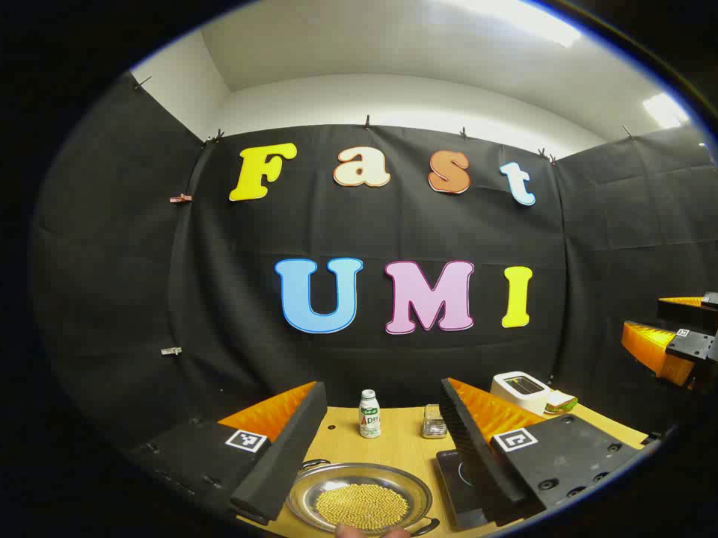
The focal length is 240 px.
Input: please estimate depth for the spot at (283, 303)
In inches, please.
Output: 35.8 in
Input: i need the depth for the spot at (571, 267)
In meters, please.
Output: 0.864 m
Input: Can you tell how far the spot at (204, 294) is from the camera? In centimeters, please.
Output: 89.6 cm
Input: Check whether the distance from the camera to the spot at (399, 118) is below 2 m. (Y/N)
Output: Y
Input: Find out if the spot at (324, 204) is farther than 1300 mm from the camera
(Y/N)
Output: N
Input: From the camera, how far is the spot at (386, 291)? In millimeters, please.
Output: 912 mm
